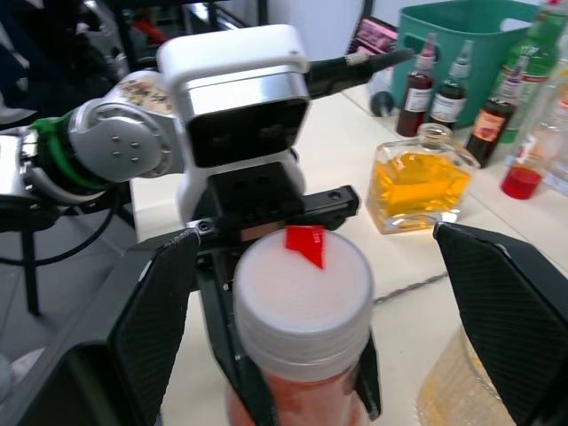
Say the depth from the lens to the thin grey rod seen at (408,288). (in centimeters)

32.9

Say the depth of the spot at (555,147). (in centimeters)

41.2

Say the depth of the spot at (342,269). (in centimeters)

9.3

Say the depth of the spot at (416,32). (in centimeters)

49.4

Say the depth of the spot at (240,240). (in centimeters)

14.0

